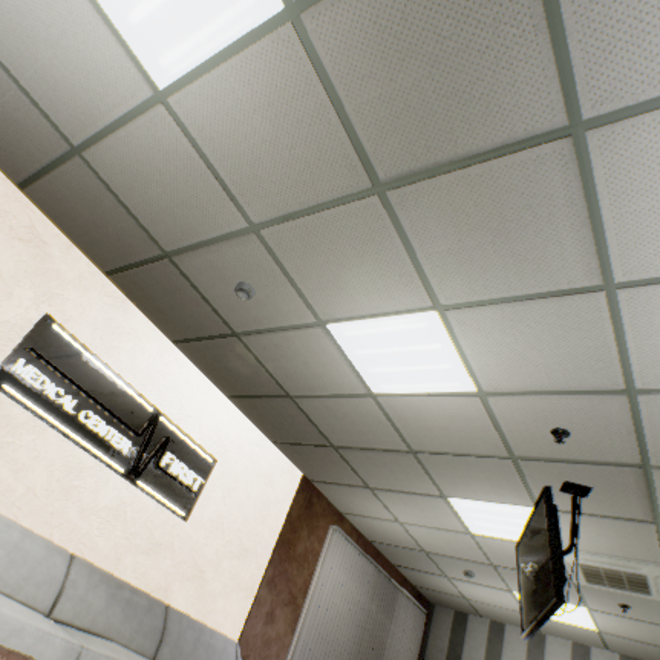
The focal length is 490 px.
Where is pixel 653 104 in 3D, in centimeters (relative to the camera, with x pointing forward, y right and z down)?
(223, 134, -94)

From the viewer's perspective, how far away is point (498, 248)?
2.98 metres

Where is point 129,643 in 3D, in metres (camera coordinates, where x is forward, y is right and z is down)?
(4.09, -1.79, 2.79)

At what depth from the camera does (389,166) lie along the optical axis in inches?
110

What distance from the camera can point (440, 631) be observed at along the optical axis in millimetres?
9379

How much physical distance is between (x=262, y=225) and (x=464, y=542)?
5.36 m

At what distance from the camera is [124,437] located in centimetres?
448

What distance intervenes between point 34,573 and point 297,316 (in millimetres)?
2893

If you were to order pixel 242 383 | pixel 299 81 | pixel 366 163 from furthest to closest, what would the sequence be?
1. pixel 242 383
2. pixel 366 163
3. pixel 299 81

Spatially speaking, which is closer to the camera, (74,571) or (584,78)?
(584,78)

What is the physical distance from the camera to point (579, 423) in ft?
13.0

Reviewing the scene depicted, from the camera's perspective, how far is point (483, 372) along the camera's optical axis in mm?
3878

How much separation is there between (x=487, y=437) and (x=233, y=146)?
129 inches

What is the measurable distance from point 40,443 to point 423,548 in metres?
5.77

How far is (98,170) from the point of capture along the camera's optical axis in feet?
11.6

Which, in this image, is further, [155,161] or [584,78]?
[155,161]

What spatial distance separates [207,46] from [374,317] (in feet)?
6.88

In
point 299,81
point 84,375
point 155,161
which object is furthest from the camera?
point 84,375

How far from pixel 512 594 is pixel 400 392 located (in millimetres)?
5226

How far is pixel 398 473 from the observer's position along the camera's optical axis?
5740 mm

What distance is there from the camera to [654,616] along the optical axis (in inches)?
252

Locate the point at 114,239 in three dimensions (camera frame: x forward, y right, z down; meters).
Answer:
(4.11, -1.87, -0.77)
